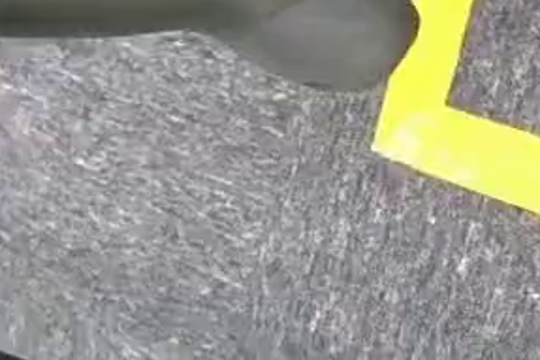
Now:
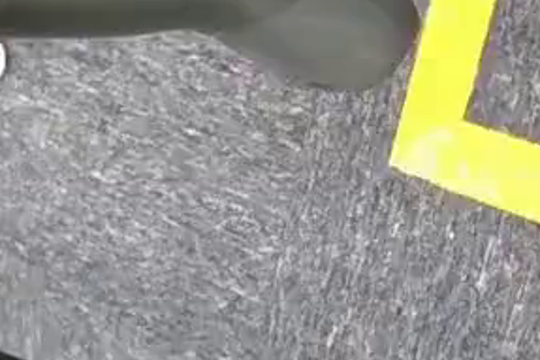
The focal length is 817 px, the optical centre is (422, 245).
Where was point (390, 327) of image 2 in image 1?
[372, 312]
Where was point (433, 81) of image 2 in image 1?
[415, 67]
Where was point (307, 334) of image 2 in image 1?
[290, 320]
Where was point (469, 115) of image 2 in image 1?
[451, 101]
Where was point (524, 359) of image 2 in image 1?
[504, 342]
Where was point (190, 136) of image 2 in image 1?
[175, 123]
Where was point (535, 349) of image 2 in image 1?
[515, 333]
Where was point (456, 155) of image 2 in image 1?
[438, 140]
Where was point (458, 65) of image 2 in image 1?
[440, 50]
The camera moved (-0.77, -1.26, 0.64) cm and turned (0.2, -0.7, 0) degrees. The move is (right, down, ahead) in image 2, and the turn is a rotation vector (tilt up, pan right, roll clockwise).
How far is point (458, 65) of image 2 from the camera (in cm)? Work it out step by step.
Same point in image 1: (440, 50)
Lens distortion: small
Corrected for the turn = (440, 50) rotated by (-0.2, 0.7, 0) degrees = (450, 53)
Parallax in y = 53 - 65 = -12 px
Pixels from centre = 53 - 245 = -192 px
Depth = (focal length * move down - pixels from centre * move ahead) / parallax = (817 * (-1.26) - (-192) * 0.64) / (-12) = (-1029.42 - (-122.88)) / (-12) = -906.54 / (-12) = 75.5 cm
